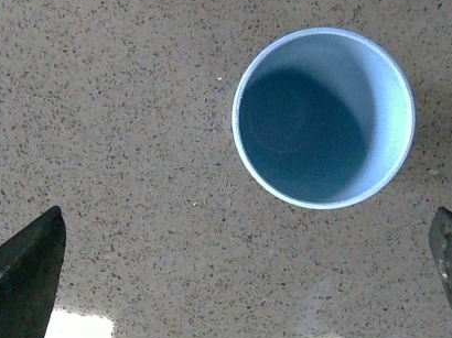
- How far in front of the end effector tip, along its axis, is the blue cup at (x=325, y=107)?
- About 18.0 centimetres
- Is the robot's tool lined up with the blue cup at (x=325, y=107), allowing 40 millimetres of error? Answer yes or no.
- No
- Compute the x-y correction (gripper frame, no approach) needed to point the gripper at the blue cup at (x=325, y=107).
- Right by 7.1 centimetres, down by 6.1 centimetres
